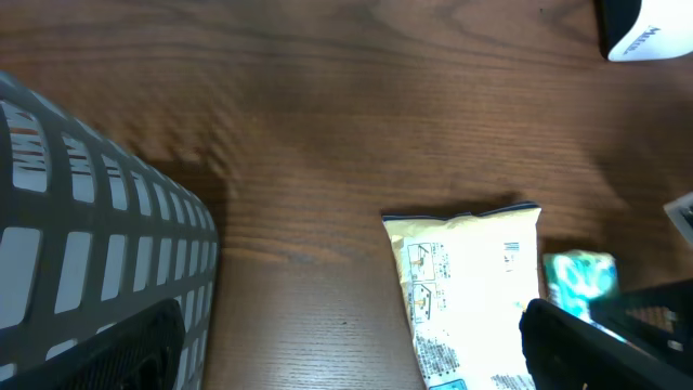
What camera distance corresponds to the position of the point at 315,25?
0.360m

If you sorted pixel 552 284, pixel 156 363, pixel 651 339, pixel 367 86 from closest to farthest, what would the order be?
pixel 156 363
pixel 651 339
pixel 552 284
pixel 367 86

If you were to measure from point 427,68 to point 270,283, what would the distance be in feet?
0.850

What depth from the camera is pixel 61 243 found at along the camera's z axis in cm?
11.8

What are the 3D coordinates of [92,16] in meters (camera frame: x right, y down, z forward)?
(-0.267, -0.186, 0.362)

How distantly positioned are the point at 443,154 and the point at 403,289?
136mm

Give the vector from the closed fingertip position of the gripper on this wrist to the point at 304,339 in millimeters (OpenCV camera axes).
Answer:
(-39, 96, 220)

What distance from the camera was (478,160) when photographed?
34.0 centimetres

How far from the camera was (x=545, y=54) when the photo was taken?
35.6cm

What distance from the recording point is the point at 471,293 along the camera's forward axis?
0.931ft

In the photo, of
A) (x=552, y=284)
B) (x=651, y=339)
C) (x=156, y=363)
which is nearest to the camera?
(x=156, y=363)

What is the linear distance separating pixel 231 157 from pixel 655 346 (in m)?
0.373

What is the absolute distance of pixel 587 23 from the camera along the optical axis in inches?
14.23

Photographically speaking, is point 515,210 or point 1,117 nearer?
point 1,117

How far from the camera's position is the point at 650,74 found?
354 millimetres

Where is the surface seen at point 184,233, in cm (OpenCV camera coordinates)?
(-10.7, 2.4, 22.7)

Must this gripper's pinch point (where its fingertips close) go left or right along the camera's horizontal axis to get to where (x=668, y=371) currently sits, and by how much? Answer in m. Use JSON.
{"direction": "right", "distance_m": 0.056}

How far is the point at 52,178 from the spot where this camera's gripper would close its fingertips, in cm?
10.8

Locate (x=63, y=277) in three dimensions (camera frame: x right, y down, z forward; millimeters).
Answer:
(-99, 28, 120)

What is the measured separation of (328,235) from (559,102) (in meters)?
0.265

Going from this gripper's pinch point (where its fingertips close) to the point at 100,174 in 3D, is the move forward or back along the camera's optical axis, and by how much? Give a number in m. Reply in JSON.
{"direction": "forward", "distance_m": 0.048}

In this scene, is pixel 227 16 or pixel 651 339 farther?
pixel 227 16

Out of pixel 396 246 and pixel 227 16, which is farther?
pixel 227 16

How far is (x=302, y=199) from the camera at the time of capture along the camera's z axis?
33.4cm

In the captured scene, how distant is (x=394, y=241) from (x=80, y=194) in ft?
0.746

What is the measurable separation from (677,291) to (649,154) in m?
0.166

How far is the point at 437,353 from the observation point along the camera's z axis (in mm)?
276
